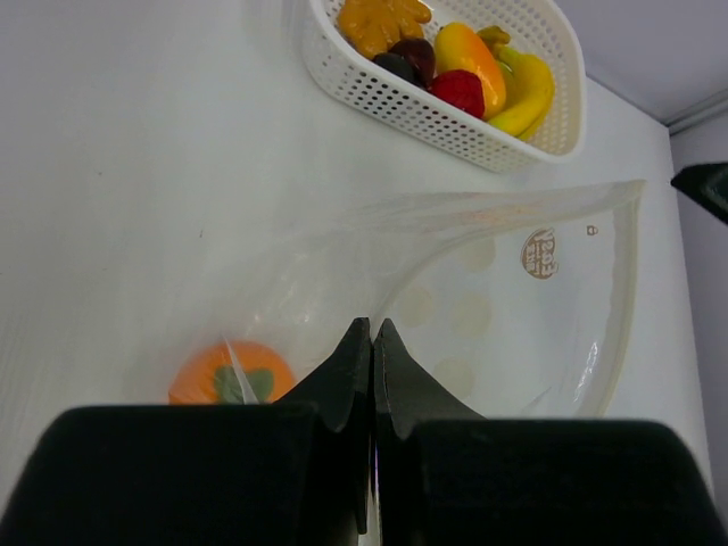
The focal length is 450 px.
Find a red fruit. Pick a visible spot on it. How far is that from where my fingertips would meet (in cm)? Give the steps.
Where the fingertips would meet: pixel (372, 331), depth ≈ 14.9 cm
Red fruit: pixel (458, 88), depth ≈ 46.3 cm
Forward = object depth − fingertip depth = 46.3 − 14.9 = 31.4 cm
Right of the fingertips ≈ 9.2 cm
Down from the fingertips ≈ -21.3 cm
Straight-line distance = √(forward² + right² + down²) = √(31.4² + 9.2² + (-21.3)²) = 39.0 cm
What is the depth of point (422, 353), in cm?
42.9
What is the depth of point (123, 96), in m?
0.358
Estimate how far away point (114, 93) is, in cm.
35.5
